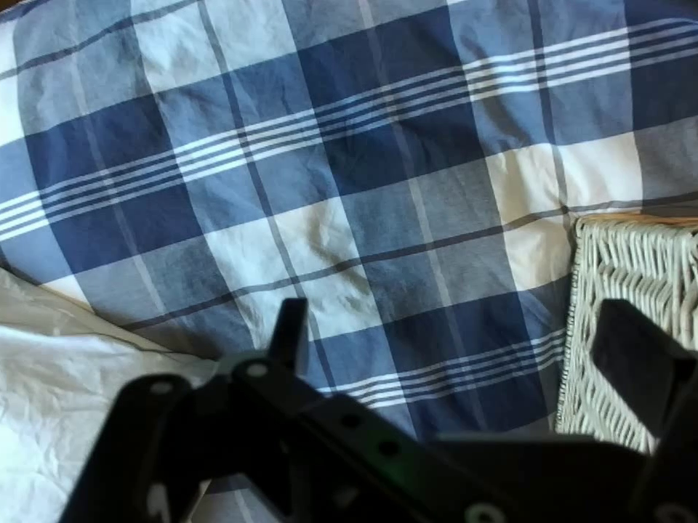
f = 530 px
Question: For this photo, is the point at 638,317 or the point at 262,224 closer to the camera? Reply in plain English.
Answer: The point at 638,317 sits closer.

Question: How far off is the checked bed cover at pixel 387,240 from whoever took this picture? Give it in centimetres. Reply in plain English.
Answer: Around 57.3 cm.

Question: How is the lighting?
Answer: Natural but uneven, with brighter patches

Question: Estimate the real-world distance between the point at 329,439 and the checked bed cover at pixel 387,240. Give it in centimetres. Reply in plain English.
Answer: Looks like 49.0 cm.

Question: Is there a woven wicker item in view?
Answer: Yes, there is a pale woven wicker item on the right.

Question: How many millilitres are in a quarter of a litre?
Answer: There are 250 millilitres in a quarter of a litre.

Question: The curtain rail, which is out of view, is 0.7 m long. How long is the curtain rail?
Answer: 0.7 m

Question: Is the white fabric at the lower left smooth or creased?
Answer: The white fabric is creased.

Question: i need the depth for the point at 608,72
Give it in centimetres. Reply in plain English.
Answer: It's roughly 51.2 cm from the lens.

